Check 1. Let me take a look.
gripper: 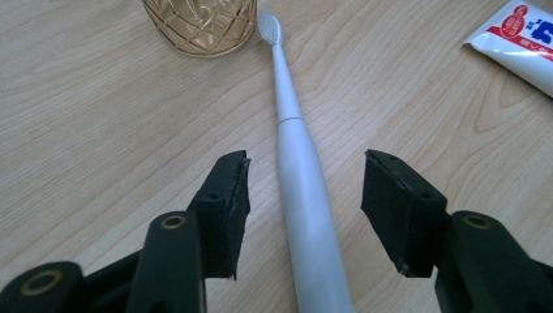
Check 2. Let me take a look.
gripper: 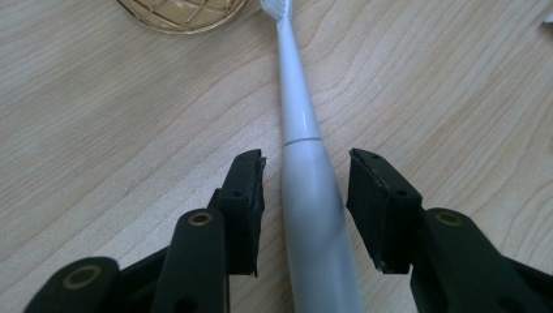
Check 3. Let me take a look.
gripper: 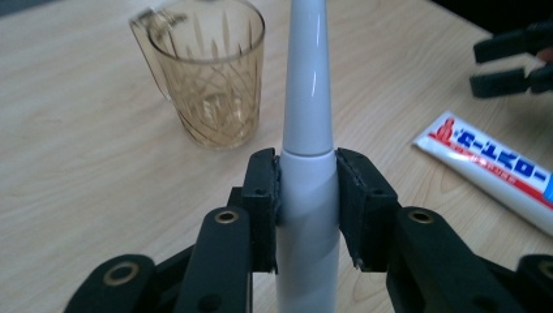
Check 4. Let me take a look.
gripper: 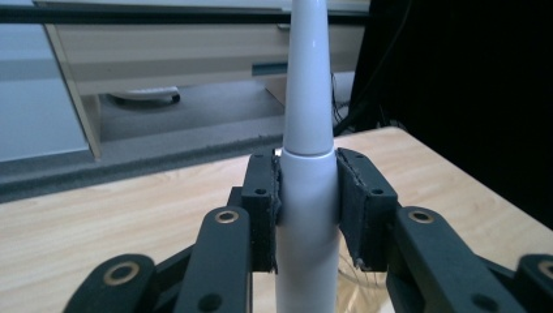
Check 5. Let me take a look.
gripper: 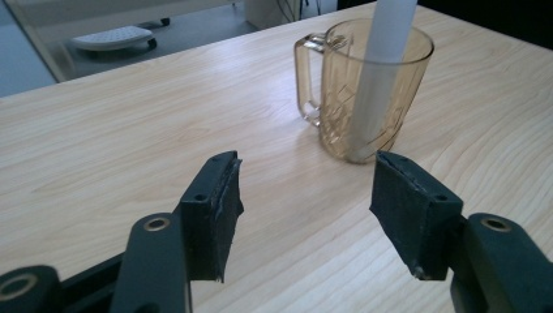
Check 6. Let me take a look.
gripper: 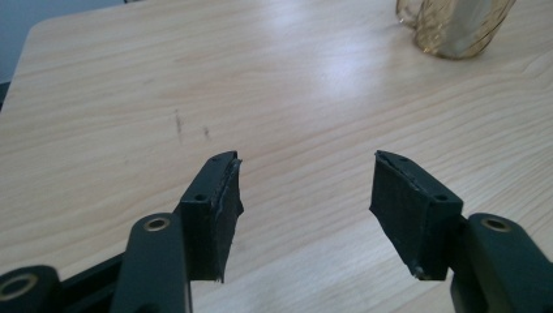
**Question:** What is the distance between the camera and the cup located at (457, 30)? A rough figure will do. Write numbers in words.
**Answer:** Twenty-five centimetres.

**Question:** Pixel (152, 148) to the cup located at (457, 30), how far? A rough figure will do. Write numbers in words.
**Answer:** Twenty-eight centimetres.

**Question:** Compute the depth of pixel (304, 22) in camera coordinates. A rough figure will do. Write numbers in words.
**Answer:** Thirty-four centimetres.

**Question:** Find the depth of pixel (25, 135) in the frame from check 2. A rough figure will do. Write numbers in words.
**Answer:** Thirteen centimetres.

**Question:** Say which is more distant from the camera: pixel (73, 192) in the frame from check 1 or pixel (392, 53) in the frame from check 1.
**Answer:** Pixel (392, 53) in the frame from check 1.

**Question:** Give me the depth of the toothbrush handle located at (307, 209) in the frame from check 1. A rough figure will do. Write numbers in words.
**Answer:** Fourteen centimetres.

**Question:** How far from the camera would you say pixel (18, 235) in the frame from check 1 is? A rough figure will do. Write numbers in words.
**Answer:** Fifteen centimetres.

